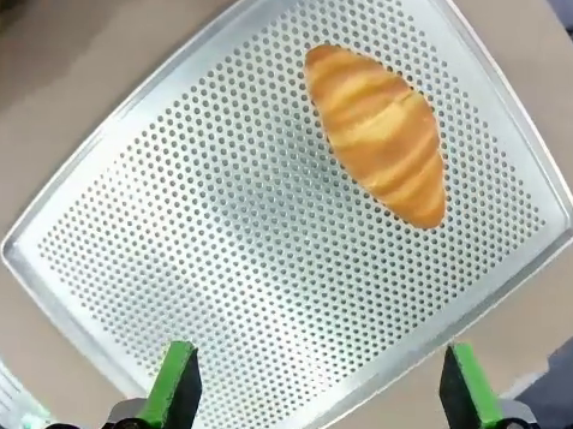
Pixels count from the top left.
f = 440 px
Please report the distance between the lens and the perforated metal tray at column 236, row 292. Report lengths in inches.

13.1 in

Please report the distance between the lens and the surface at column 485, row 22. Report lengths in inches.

11.2 in

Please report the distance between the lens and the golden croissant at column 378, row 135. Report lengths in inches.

10.1 in

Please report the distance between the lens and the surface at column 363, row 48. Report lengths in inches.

11.5 in

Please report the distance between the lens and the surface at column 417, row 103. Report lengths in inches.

10.2 in

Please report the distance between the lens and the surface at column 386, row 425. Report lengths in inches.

14.3 in

